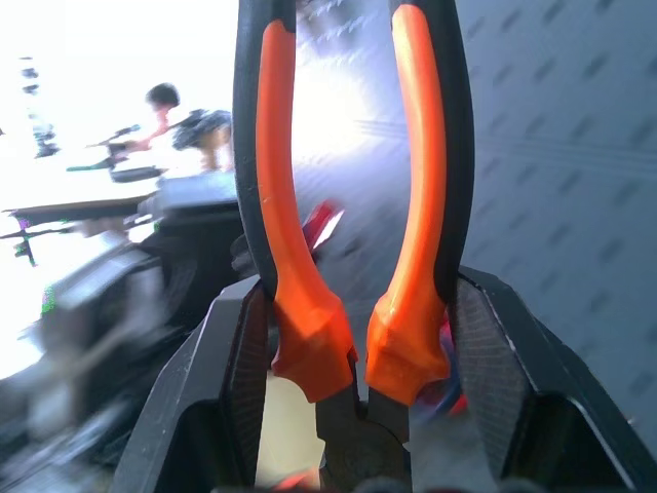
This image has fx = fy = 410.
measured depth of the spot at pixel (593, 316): 7.0 inches.
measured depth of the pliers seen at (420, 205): 3.3 inches.
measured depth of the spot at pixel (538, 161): 7.7 inches.
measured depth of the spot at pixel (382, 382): 3.7 inches.
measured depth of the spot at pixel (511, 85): 8.0 inches.
